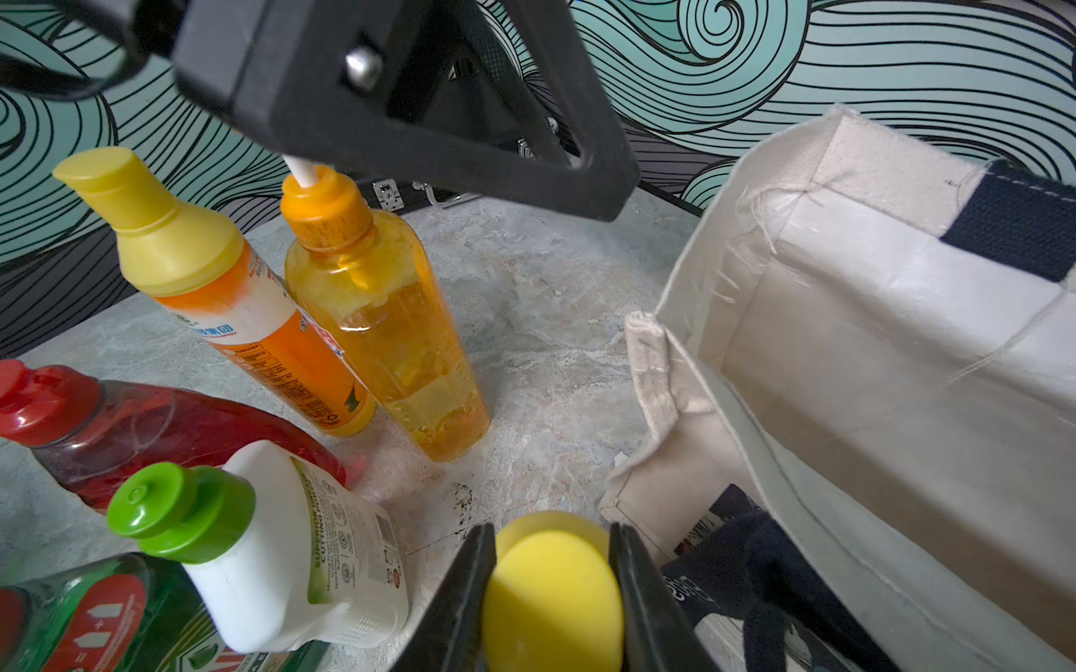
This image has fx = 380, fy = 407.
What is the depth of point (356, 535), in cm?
22.3
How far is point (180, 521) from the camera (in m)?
0.13
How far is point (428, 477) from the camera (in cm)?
32.7
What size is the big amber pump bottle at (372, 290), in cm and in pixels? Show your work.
Actual size ≈ 22.6 cm
Edge pixels: (288, 177), (481, 437)
Size in pixels = sqrt((481 - 288)^2 + (437 - 177)^2) = 324 px
